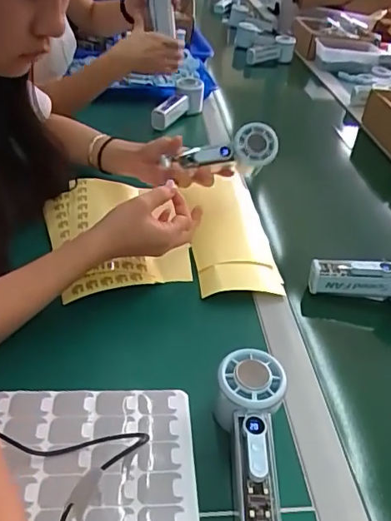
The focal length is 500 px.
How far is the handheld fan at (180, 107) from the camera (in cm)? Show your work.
Edges: (150, 115), (204, 89)
Actual size ≈ 11.6 cm
Apparent size = sqrt((204 - 150)^2 + (115 - 89)^2) = 60 px
Distance = focal length * actual size / apparent size = 500 * 11.6 / 60 = 96.7 cm
